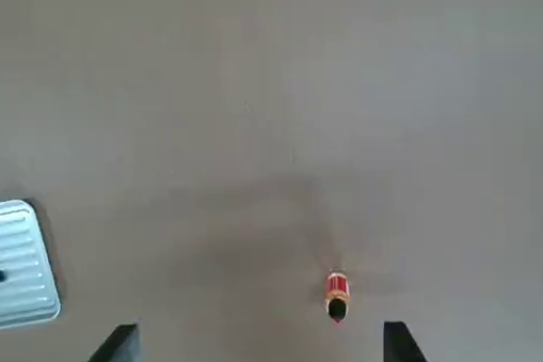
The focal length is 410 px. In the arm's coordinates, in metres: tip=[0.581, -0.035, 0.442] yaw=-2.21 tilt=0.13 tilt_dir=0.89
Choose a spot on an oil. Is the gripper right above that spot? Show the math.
Oil: pixel (336, 298)
Spot straight below the gripper: (322, 185)
Offset right in the image ≈ 0.022 m
Offset up in the image ≈ -0.134 m
Image right, in the arm's axes = (cos(yaw), sin(yaw)) = (cos(-2.21), sin(-2.21)) = (-0.597, -0.803)
Image up, in the arm's axes = (-sin(yaw), cos(yaw)) = (0.803, -0.597)
Move = offset right × image right + offset up × image up = 0.022 × (-0.597, -0.803) + (-0.134) × (0.803, -0.597) = (-0.121, 0.062) m
New position = tip + move = (0.581, -0.035) + (-0.121, 0.062) = (0.460, 0.027) m
Distance to move = √((-0.121)² + 0.062²) = 0.136 m
Lined up (within 0.02 m)? 0.136 ≥ 0.02, so no
